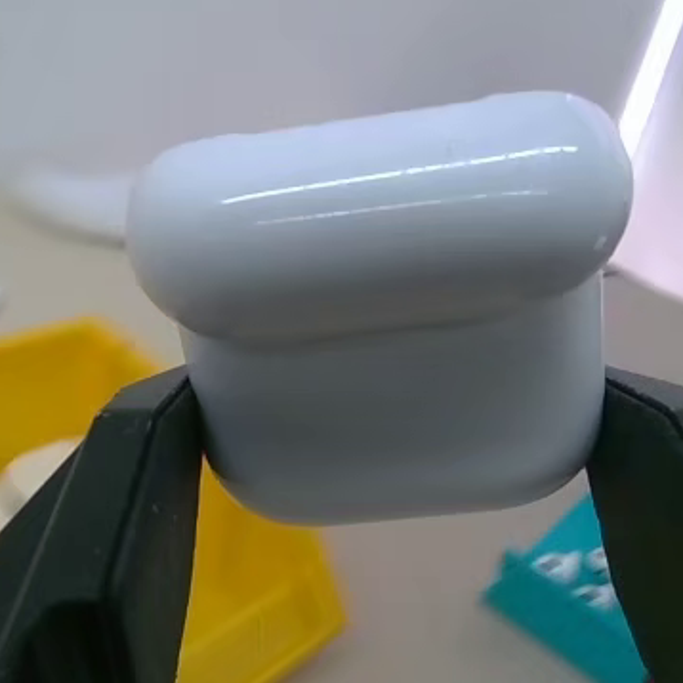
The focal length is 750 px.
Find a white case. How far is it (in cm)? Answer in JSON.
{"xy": [376, 302], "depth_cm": 7.7}
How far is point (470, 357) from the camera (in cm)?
8.3
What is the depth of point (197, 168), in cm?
7.6
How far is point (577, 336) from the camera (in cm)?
8.3
